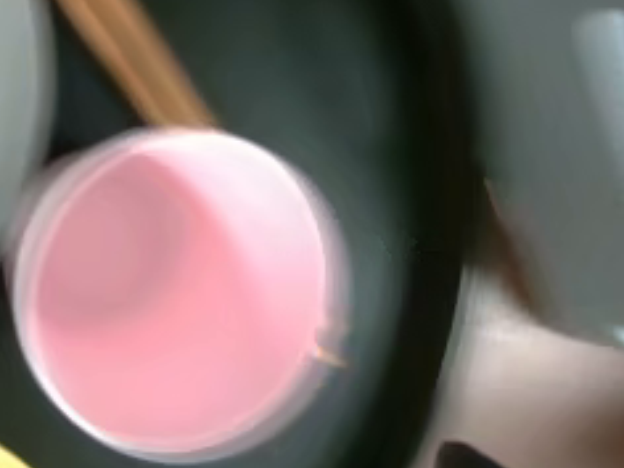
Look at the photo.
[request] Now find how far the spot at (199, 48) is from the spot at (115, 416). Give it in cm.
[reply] Straight line: 13.3 cm.
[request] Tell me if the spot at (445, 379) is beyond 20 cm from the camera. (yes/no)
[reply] yes
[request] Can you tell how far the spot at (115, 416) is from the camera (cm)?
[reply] Looks like 20.2 cm.
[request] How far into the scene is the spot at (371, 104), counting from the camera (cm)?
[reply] 31.5 cm.
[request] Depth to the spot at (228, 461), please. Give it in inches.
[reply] Depth: 12.1 in.
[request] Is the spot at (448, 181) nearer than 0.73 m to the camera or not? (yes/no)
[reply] yes
